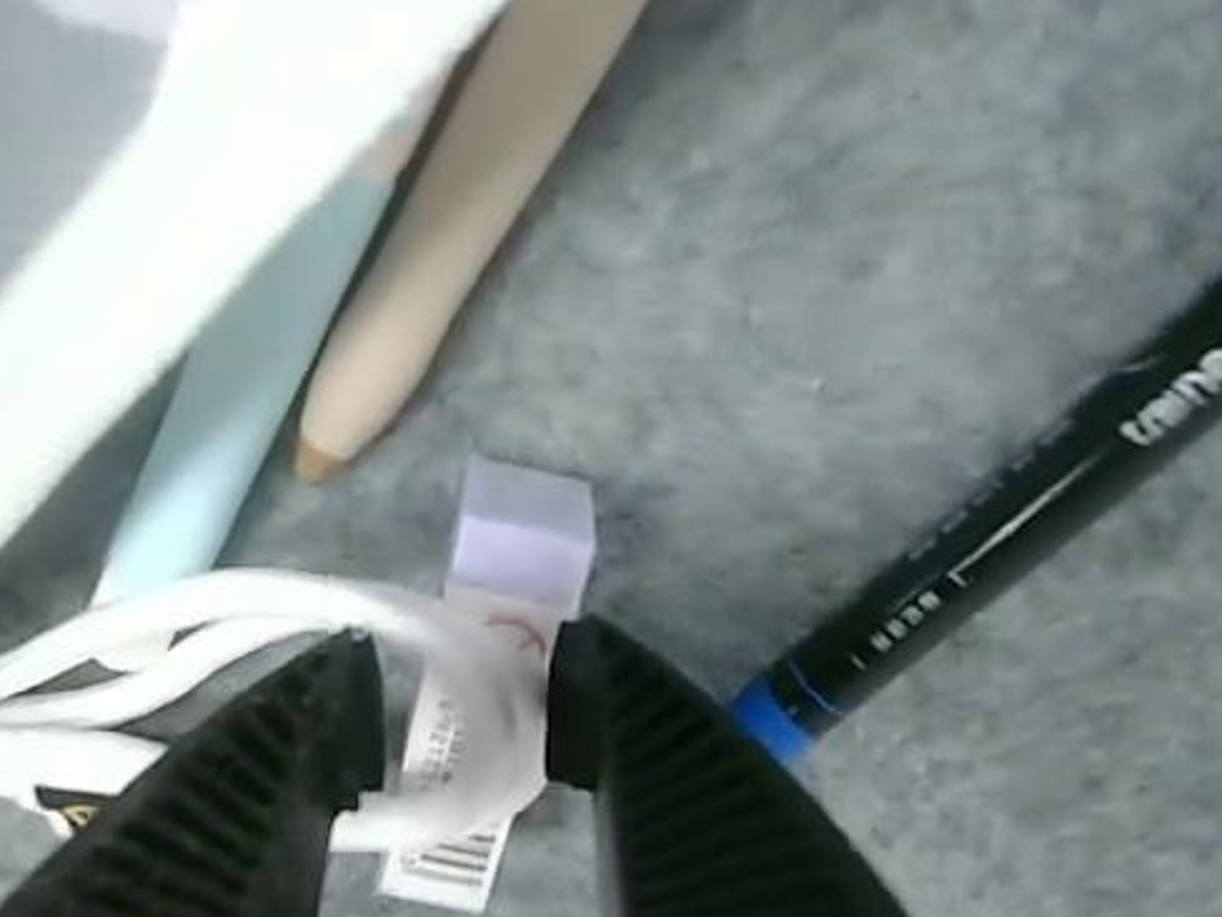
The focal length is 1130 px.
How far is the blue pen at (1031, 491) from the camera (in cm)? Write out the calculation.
True span ≈ 1.0 cm
Edges: (1010, 467), (1071, 537)
Apparent span = sqrt((1071 - 1010)^2 + (537 - 467)^2) = 93 px
Depth = focal length * true span / apparent span = 1130 * 1.0 / 93 = 12.2 cm
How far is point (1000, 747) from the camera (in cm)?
15.0
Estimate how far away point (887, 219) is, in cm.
11.8
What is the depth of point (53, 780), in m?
0.146
